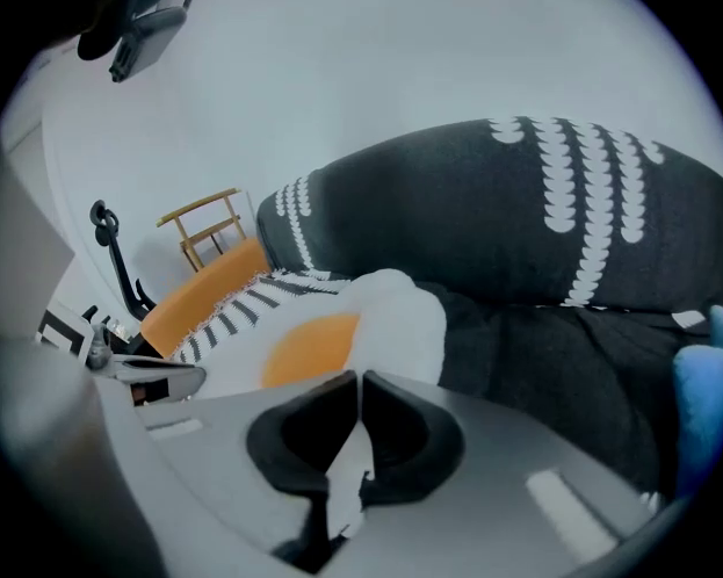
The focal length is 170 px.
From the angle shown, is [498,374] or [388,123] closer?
[498,374]

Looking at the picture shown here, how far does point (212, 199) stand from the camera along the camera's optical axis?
1.745 ft

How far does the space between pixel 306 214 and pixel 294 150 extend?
0.676 ft

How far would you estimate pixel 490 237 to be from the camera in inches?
8.56

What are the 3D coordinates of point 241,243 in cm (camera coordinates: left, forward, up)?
(44.5, 57.3, 16.9)

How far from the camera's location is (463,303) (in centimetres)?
27.1

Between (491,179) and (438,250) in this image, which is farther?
(438,250)

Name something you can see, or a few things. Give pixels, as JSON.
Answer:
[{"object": "blue pillow", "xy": [702, 396]}]

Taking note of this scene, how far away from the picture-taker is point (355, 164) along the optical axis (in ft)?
0.980

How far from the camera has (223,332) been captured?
1.323 ft

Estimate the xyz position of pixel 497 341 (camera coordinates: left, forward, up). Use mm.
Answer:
(-184, 200, -73)

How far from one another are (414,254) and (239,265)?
58.4cm

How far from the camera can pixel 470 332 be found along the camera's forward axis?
8.92 inches

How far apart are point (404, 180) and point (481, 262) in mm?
180

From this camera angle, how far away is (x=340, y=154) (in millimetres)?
349

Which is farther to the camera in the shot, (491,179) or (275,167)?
(275,167)

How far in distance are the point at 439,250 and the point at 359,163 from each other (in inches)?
8.75

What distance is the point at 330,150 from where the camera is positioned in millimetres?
355
